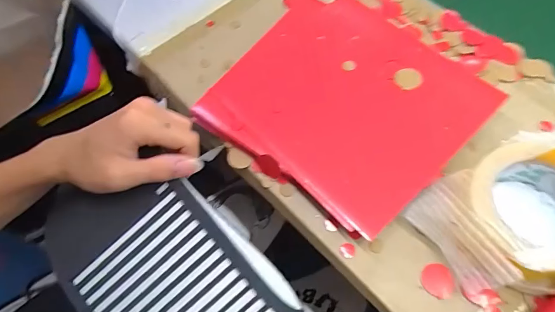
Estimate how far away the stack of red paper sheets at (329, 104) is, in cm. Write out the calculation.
Edges: (258, 40), (442, 174)
Actual span ≈ 25.6 cm
Apparent span = √((442 − 258)² + (174 − 40)²) = 228 px
Focal length ≈ 360 px
Distance from the camera = focal length × actual span / apparent span = 360 × 25.6 / 228 = 40.4 cm
